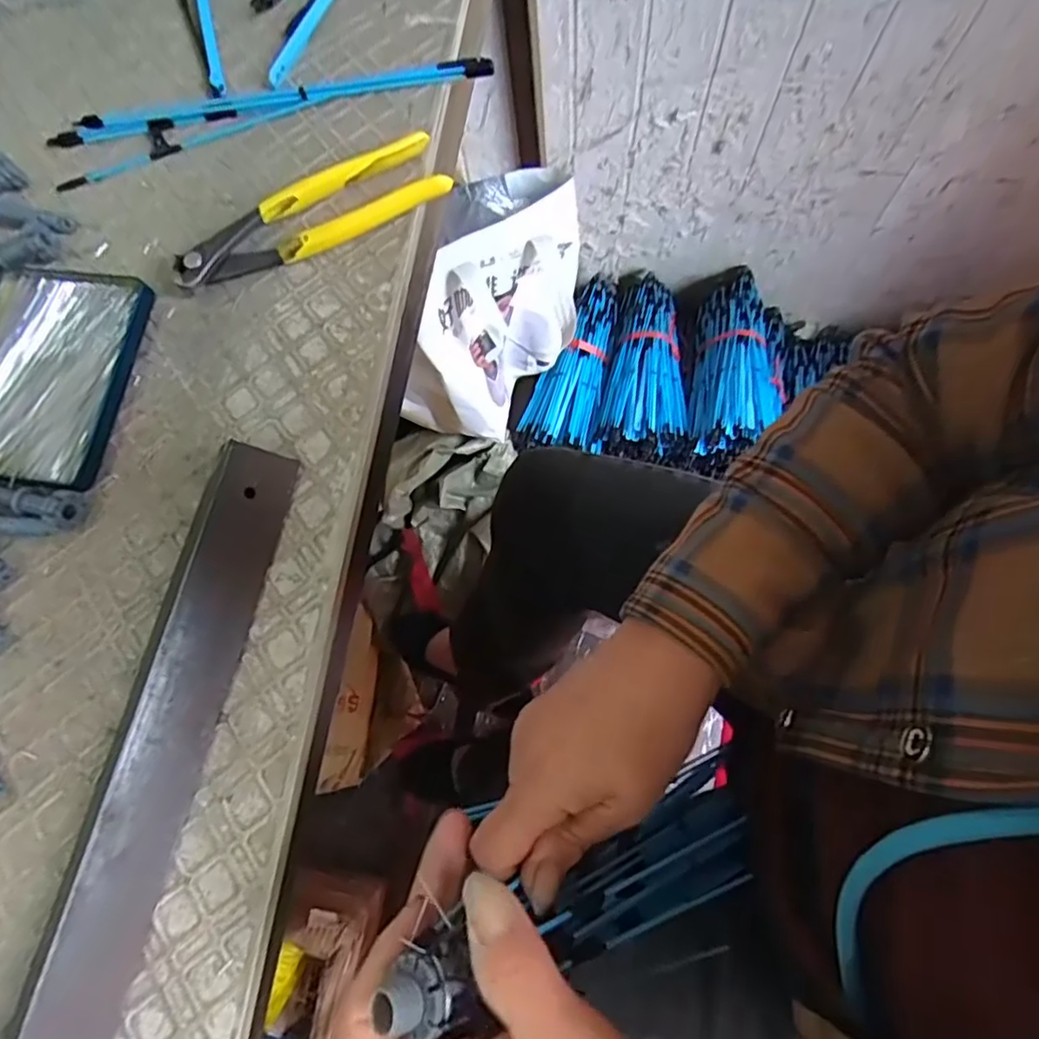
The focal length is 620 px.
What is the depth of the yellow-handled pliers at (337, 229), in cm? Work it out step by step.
Opposite edges: (172, 270), (424, 152)
Real size across the line of sight ≈ 16.5 cm
Apparent size = √((424 − 172)² + (270 − 152)²) = 278 px
Depth = focal length × real size ÷ apparent size = 620 × 16.5 ÷ 278 = 36.8 cm
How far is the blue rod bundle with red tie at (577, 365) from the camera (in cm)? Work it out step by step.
Opposite edges: (598, 277), (547, 447)
Real size across the line of sight ≈ 28.1 cm
Apparent size = √((598 − 547)² + (447 − 277)²) = 177 px
Depth = focal length × real size ÷ apparent size = 620 × 28.1 ÷ 177 = 98.4 cm
